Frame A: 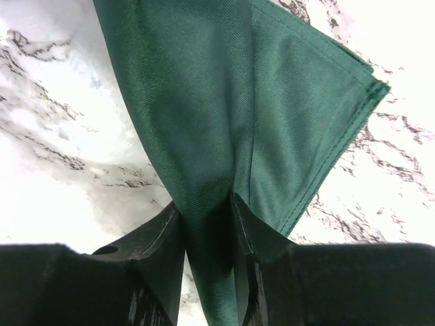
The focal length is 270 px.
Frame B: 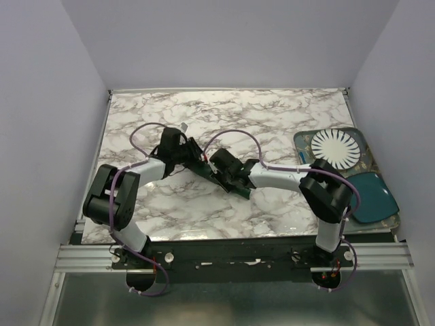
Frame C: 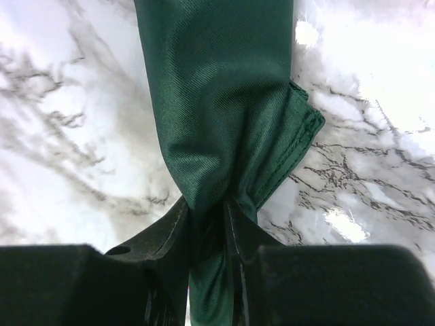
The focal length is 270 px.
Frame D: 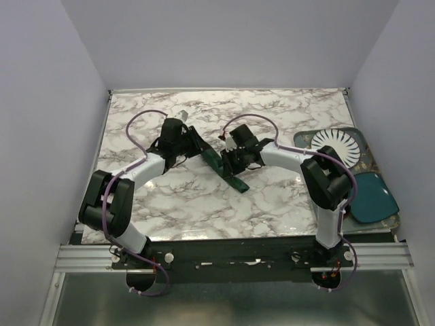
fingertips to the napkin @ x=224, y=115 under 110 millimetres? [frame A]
yes
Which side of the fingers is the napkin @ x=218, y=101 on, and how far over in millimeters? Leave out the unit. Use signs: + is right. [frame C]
+6
